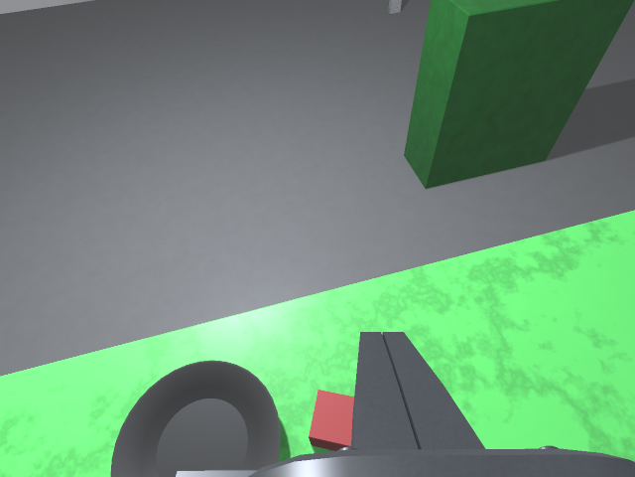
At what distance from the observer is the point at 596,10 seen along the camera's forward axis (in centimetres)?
140.4

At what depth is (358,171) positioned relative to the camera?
6.702 ft

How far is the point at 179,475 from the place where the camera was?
7.0 cm

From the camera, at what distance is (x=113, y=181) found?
2079 millimetres

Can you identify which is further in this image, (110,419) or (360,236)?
(360,236)

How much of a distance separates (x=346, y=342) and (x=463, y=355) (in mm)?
144

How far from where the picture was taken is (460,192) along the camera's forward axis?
1915 mm

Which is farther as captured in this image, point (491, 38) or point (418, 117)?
point (418, 117)

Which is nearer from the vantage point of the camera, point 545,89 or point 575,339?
point 575,339

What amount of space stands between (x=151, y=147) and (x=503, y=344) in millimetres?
2261

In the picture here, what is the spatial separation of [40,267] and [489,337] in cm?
195.6

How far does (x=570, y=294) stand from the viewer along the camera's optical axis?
1.663 feet

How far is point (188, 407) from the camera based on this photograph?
17.14 inches

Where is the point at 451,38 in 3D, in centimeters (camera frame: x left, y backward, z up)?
(-50.3, -141.2, 74.8)

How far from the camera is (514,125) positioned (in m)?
1.75

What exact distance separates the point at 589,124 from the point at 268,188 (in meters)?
1.90

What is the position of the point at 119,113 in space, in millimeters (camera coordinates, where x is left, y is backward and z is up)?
(1303, -2483, 819)
